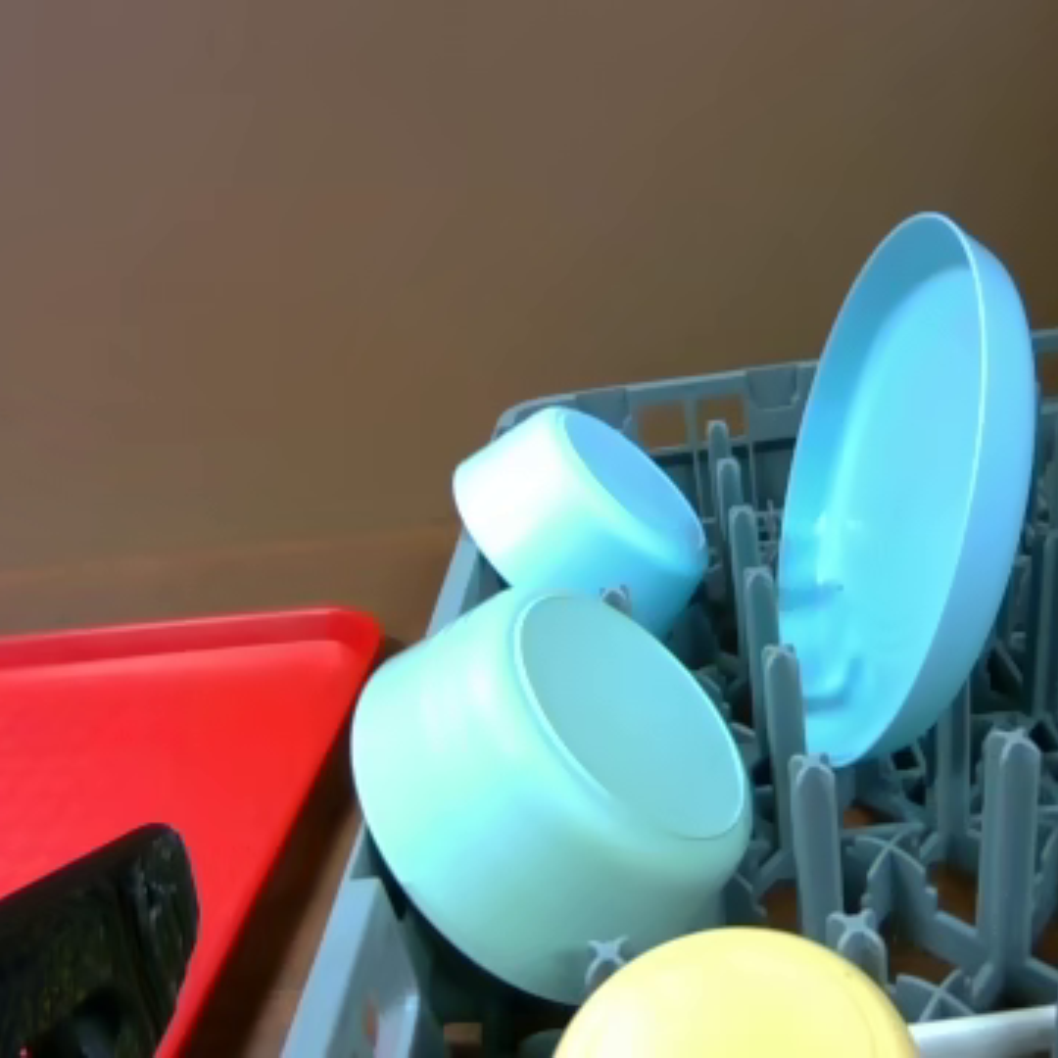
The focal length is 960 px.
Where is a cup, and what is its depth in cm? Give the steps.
Location: (730, 1003)
Opposite edges: (595, 991), (883, 991)
Apparent size = 883 − 595 = 288 px
Actual size ≈ 4.7 cm
Distance = focal length × actual size / apparent size = 960 × 4.7 / 288 = 15.7 cm
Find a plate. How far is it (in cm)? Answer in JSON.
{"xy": [906, 486], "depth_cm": 35.6}
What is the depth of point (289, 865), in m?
0.373
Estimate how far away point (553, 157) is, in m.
0.546
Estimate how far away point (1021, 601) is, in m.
0.424
